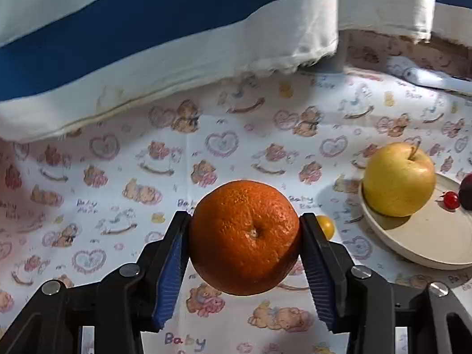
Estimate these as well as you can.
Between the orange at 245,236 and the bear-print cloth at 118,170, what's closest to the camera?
The orange

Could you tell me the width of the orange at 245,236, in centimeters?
About 4.4 centimeters

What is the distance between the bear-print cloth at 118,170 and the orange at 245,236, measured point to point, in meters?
About 0.244 meters

